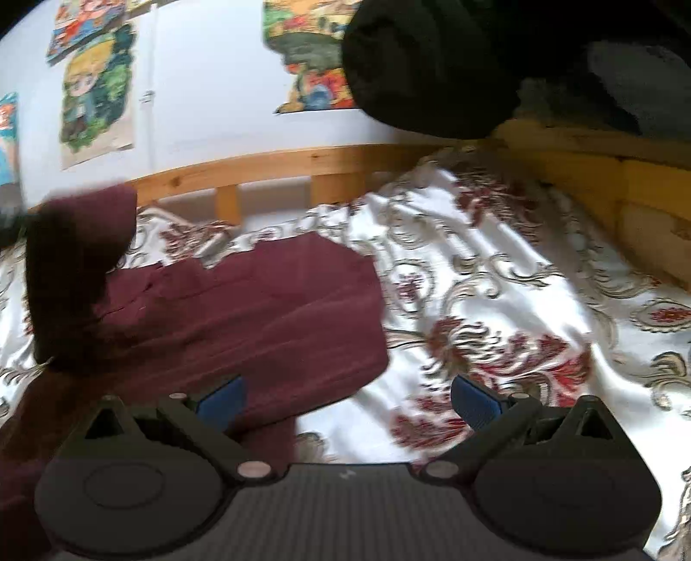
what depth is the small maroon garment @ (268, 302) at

33.4 cm

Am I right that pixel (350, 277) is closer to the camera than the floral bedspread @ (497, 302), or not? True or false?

false

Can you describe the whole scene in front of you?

I see a maroon garment lying on a bed with a patterned white, red and gold-brown cover, with a wooden rail behind it. Colourful pictures hang on the pale wall, and a dark, rounded shape fills the upper right. My black gripper is open at the bottom of the view.

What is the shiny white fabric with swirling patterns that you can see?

It is a bedspread covering the bed.

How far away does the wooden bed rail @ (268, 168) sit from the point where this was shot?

54.6 cm

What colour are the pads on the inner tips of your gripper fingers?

The pads on my gripper fingertips are blue.

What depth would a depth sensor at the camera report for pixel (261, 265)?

39.0 cm

